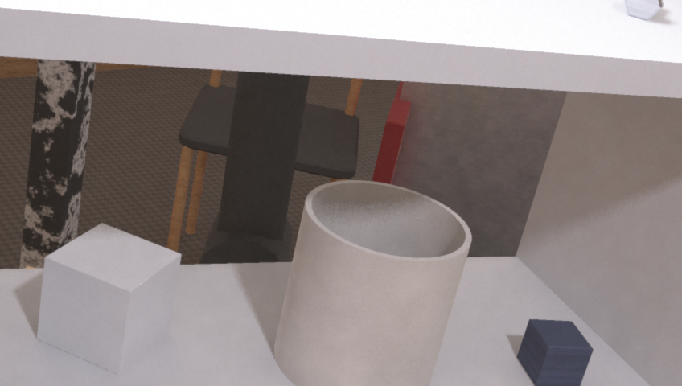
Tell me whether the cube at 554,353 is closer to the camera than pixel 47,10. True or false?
False.

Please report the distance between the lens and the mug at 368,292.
0.466 metres.

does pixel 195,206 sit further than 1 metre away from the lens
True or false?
True.

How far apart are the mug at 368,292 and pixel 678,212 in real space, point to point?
0.192 metres.

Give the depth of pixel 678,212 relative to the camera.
0.551 metres.

